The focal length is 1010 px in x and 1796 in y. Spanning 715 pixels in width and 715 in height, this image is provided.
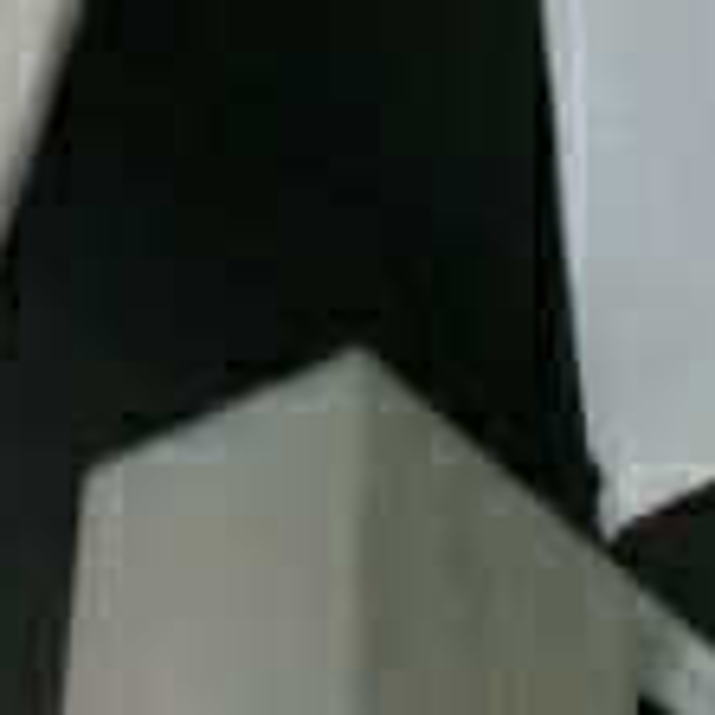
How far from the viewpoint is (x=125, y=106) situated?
14.7cm

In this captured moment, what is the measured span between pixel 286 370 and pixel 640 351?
0.190ft

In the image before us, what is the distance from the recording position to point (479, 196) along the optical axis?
0.526 ft

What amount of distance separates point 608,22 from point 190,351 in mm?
71

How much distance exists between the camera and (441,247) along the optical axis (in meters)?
0.160

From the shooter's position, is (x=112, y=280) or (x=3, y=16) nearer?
(x=3, y=16)

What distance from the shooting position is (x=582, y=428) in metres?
0.167

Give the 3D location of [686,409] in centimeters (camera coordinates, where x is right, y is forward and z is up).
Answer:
(5.3, 17.1, -0.5)

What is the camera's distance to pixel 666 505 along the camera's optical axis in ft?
0.562

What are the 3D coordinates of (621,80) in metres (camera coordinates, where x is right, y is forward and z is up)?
(0.041, 0.164, 0.025)

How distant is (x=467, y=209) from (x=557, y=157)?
15 millimetres

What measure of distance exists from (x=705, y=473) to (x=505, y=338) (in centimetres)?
3.7

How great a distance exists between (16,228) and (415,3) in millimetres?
63

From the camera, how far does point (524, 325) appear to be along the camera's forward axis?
164 mm

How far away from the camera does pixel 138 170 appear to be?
5.85 inches

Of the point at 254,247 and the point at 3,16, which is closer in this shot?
the point at 3,16

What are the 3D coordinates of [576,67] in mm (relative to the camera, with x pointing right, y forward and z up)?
(34, 162, 26)

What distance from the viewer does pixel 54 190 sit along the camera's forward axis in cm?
14.6

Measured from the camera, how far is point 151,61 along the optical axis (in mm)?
148
